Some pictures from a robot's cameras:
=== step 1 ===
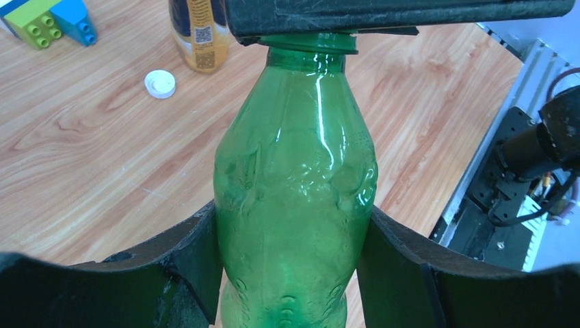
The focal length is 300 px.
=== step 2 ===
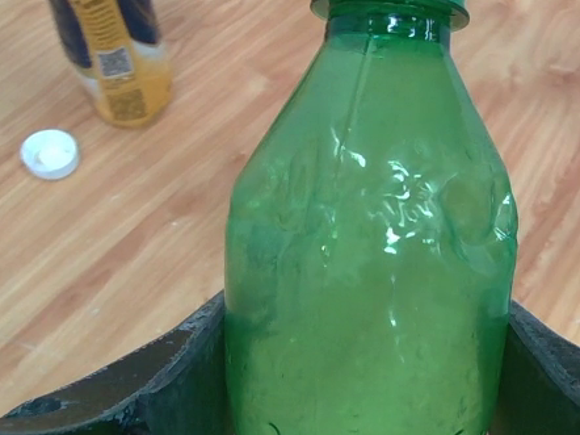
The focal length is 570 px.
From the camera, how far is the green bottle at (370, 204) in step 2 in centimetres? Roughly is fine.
10 cm
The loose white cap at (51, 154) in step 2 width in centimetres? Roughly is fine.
3 cm
